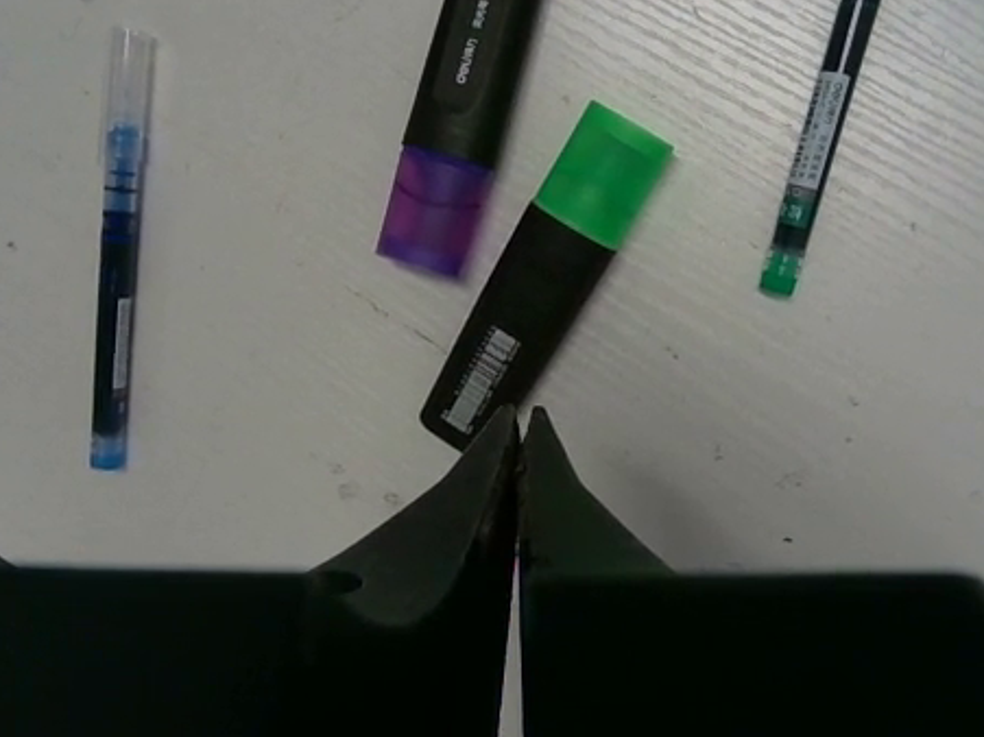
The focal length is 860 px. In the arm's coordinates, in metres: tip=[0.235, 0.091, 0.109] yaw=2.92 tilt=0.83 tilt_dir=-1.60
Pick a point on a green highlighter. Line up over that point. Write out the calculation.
Green highlighter: pixel (572, 230)
Spot straight below the gripper: (607, 361)
Offset right in the picture ≈ -0.007 m
Offset up in the picture ≈ 0.037 m
Picture right, in the arm's axes = (cos(yaw), sin(yaw)) = (cos(2.92), sin(2.92)) = (-0.976, 0.220)
Picture up, in the arm's axes = (-sin(yaw), cos(yaw)) = (-0.220, -0.976)
Move = offset right × picture right + offset up × picture up = -0.007 × (-0.976, 0.220) + 0.037 × (-0.220, -0.976) = (-0.001, -0.038) m
New position = tip + move = (0.235, 0.091) + (-0.001, -0.038) = (0.234, 0.053) m
Distance to move = √((-0.001)² + (-0.038)²) = 0.038 m
Lined up to begin with (within 0.02 m)? 0.038 ≥ 0.02, so no
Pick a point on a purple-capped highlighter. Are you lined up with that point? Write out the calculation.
Purple-capped highlighter: pixel (452, 145)
Spot straight below the gripper: (607, 361)
Offset right in the picture ≈ -0.041 m
Offset up in the picture ≈ 0.059 m
Picture right, in the arm's axes = (cos(yaw), sin(yaw)) = (cos(2.92), sin(2.92)) = (-0.976, 0.220)
Picture up, in the arm's axes = (-sin(yaw), cos(yaw)) = (-0.220, -0.976)
Move = offset right × picture right + offset up × picture up = -0.041 × (-0.976, 0.220) + 0.059 × (-0.220, -0.976) = (0.027, -0.067) m
New position = tip + move = (0.235, 0.091) + (0.027, -0.067) = (0.262, 0.024) m
Distance to move = √(0.027² + (-0.067)²) = 0.072 m
Lined up (within 0.02 m)? 0.072 ≥ 0.02, so no
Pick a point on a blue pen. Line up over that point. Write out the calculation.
Blue pen: pixel (132, 46)
Spot straight below the gripper: (607, 361)
Offset right in the picture ≈ -0.151 m
Offset up in the picture ≈ 0.095 m
Picture right, in the arm's axes = (cos(yaw), sin(yaw)) = (cos(2.92), sin(2.92)) = (-0.976, 0.220)
Picture up, in the arm's axes = (-sin(yaw), cos(yaw)) = (-0.220, -0.976)
Move = offset right × picture right + offset up × picture up = -0.151 × (-0.976, 0.220) + 0.095 × (-0.220, -0.976) = (0.126, -0.126) m
New position = tip + move = (0.235, 0.091) + (0.126, -0.126) = (0.361, -0.035) m
Distance to move = √(0.126² + (-0.126)²) = 0.178 m
Lined up to begin with (within 0.02 m)? 0.178 ≥ 0.02, so no
